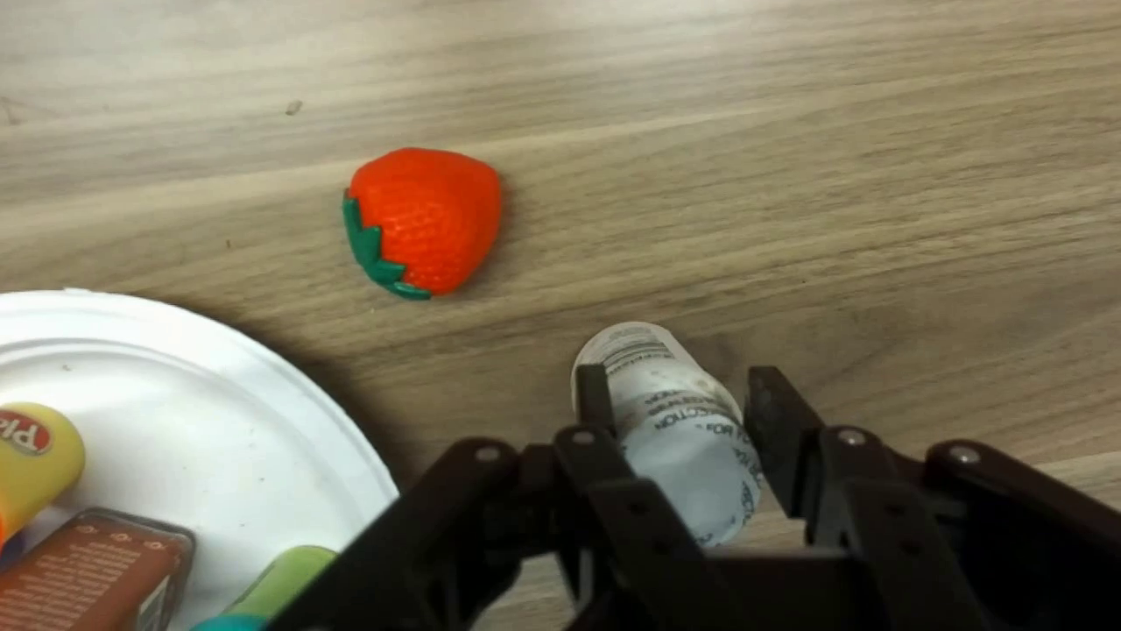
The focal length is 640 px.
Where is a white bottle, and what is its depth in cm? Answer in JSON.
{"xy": [679, 417], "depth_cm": 15.5}
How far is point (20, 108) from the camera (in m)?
0.21
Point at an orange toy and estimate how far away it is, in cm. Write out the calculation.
Position in the image: (422, 200)
Endpoints: (344, 215), (496, 232)
Size in the image = √((496 − 344)² + (232 − 215)²) = 153 px
Physical size ≈ 4.5 cm
Depth = focal length × physical size / size in the image = 640 × 4.5 / 153 = 18.8 cm
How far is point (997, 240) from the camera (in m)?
0.23
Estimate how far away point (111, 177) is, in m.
0.21
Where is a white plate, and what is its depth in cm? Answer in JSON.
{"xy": [228, 452], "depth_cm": 23.6}
